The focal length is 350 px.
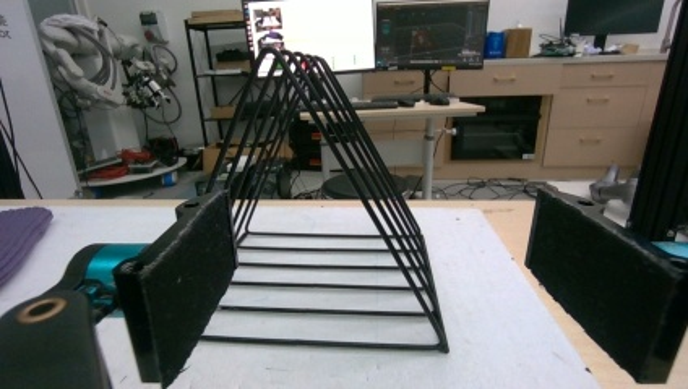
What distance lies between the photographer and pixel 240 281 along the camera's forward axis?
0.303 meters

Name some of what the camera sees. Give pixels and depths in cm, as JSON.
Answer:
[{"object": "rack", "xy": [341, 243], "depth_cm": 36.0}]

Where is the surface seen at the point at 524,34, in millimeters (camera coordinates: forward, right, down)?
(2243, 1163, -1028)

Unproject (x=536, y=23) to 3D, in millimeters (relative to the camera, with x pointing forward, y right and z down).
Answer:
(2540, 1401, -1248)

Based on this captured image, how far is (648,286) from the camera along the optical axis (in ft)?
0.212

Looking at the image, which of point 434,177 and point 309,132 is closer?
point 434,177

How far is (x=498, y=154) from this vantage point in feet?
8.290

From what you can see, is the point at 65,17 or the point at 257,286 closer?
the point at 257,286

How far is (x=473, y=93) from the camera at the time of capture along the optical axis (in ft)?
7.678

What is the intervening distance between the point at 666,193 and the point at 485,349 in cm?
104.8

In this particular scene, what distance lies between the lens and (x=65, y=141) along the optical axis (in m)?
2.048

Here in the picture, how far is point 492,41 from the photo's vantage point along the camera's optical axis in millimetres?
2336

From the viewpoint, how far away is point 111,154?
2686 millimetres

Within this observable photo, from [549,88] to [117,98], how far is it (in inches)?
118.25

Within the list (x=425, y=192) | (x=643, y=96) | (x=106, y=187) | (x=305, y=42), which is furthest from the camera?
(x=106, y=187)

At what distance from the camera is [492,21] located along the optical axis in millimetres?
2566

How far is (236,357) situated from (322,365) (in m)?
0.055

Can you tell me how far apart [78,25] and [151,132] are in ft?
3.543
